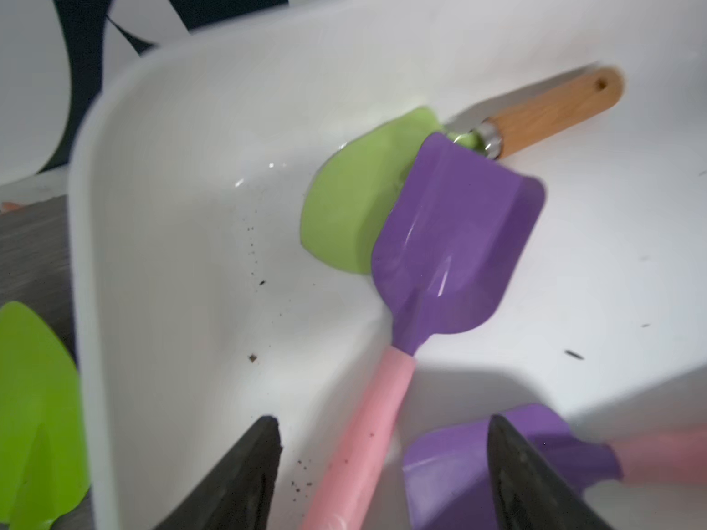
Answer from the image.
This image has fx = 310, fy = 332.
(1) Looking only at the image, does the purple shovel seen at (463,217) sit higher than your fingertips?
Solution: Yes.
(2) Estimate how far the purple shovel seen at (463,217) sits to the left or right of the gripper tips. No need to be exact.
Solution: Right by 4cm.
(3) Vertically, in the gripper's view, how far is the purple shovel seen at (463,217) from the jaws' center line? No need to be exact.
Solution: Up by 4cm.
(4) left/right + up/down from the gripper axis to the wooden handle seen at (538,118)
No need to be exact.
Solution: Right by 8cm and up by 8cm.
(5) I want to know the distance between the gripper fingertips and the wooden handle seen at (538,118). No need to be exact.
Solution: About 16cm.
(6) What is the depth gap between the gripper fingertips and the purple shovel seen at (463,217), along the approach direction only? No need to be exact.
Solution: About 7cm.
